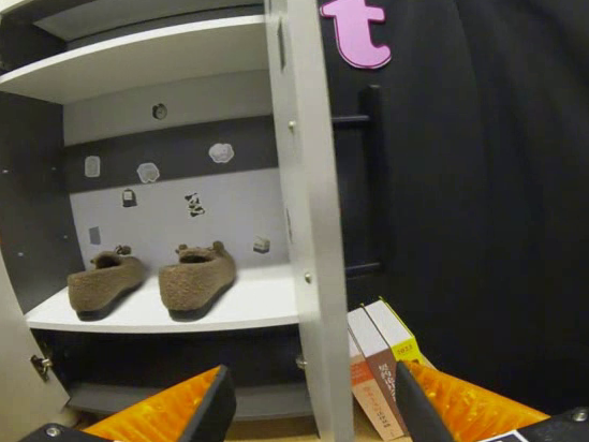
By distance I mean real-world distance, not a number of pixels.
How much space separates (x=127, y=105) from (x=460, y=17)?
1.14m

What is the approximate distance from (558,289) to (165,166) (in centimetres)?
112.8

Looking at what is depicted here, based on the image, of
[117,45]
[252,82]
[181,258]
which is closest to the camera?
[117,45]

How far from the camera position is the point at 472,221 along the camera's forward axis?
0.96m

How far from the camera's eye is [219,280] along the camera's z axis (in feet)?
1.85

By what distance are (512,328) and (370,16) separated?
4.064ft

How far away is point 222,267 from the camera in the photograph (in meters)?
0.59

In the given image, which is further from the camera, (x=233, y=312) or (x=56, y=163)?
(x=56, y=163)

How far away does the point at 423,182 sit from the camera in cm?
94.4

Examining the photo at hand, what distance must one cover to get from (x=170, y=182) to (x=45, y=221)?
30.7 centimetres

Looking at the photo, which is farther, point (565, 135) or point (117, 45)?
point (565, 135)

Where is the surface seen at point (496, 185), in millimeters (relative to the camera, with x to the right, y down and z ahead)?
(639, -124, 947)

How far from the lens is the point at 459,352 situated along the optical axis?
3.383ft

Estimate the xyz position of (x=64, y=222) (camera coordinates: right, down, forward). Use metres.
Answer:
(-0.543, 0.010, 0.679)

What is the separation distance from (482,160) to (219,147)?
2.596 feet

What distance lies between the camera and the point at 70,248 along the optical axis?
693mm

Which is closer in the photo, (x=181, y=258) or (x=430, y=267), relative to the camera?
(x=181, y=258)

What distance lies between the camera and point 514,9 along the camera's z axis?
73.9 centimetres

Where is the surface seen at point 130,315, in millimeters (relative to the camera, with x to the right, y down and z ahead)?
(-275, 182, 508)

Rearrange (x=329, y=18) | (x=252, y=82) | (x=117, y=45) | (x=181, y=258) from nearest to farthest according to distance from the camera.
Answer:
1. (x=117, y=45)
2. (x=181, y=258)
3. (x=252, y=82)
4. (x=329, y=18)

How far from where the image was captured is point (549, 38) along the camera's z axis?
0.67m

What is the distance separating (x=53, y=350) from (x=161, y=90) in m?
0.68

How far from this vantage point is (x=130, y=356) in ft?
2.29
